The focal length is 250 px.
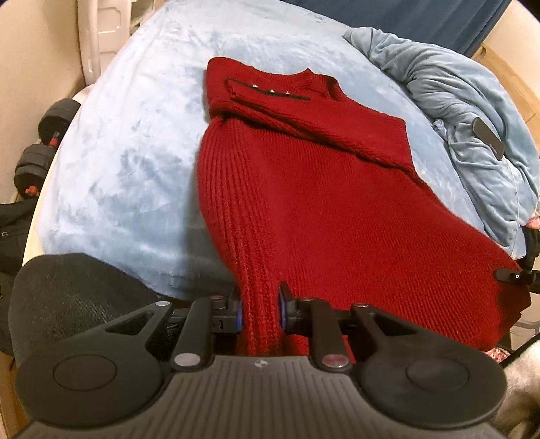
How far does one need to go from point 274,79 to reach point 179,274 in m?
0.405

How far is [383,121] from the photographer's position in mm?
472

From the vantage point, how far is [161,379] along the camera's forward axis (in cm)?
5.0

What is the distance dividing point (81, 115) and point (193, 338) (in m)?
0.409

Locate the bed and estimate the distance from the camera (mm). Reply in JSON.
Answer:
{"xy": [111, 175], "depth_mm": 267}

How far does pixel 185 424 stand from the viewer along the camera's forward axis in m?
0.037

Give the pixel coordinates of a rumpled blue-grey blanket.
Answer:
[472,111]

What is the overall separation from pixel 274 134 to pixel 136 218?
227 millimetres

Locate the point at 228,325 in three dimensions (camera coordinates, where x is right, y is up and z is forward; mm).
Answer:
(-14, -42, 100)

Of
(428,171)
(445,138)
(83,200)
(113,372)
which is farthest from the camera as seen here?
(445,138)

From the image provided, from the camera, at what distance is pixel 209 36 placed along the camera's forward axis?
1.696ft

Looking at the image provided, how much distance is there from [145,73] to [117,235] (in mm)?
342

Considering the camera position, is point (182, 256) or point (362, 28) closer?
point (182, 256)

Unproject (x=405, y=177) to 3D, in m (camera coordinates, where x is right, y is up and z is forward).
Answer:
(0.268, 0.091, 0.403)

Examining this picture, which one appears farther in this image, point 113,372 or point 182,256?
point 182,256

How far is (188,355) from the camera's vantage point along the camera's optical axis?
0.202ft

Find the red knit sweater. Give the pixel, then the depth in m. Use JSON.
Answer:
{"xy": [303, 189], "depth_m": 0.316}

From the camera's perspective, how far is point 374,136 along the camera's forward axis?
425mm

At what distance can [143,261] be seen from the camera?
0.783ft

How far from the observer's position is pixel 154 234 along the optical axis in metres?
0.253
